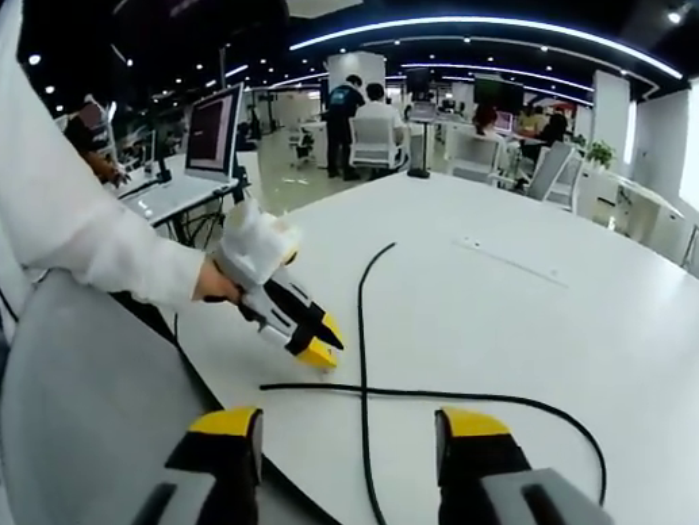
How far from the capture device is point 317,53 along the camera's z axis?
15.889ft

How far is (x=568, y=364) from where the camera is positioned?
0.31 metres

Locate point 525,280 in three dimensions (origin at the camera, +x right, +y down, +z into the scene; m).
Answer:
(0.350, 0.030, 0.491)

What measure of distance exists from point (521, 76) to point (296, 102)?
4.70 m

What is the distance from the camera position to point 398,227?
703 millimetres

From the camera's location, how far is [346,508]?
0.635 feet

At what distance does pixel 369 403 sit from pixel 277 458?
0.12 metres

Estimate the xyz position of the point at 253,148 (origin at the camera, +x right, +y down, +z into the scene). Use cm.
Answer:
(-193.8, -235.0, 525.4)

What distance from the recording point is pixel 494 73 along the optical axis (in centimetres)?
440.1

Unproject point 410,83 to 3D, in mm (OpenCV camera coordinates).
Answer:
(757, -2310, 3075)

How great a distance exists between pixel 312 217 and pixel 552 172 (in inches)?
42.78

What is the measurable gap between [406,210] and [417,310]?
43.8cm

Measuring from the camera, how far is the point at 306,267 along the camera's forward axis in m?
0.56

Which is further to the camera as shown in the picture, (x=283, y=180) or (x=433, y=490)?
(x=283, y=180)

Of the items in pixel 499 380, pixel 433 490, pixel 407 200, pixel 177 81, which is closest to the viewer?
pixel 433 490

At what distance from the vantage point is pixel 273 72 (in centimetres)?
482.5

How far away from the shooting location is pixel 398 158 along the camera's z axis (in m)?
2.90

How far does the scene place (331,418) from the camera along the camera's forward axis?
11.23 inches

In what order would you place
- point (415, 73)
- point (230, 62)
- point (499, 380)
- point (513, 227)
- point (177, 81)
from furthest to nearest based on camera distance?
point (230, 62), point (177, 81), point (415, 73), point (513, 227), point (499, 380)

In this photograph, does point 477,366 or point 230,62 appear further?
point 230,62

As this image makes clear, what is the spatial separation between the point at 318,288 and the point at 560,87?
668.3 cm

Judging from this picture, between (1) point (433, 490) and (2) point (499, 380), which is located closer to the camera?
(1) point (433, 490)

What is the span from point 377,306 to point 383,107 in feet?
8.73
